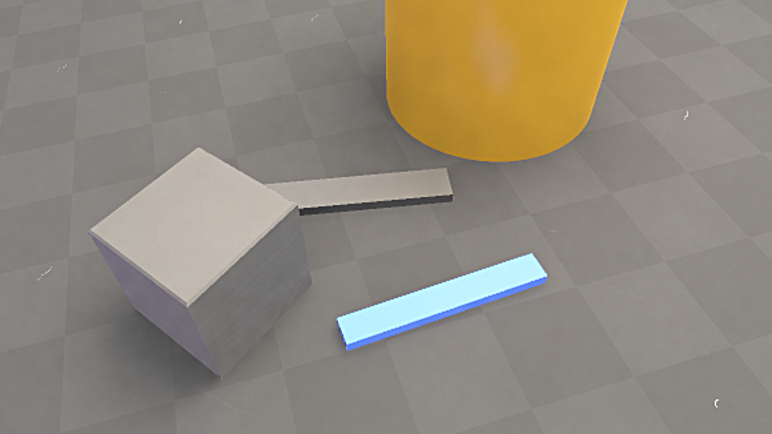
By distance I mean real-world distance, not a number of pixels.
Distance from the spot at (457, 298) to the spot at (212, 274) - 11.4 cm
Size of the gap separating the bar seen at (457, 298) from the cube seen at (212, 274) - 2.4 cm
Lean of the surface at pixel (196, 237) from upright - 90°
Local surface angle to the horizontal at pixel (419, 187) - 0°
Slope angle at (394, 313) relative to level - 0°
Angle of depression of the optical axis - 50°
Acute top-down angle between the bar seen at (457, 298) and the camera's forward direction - 69°
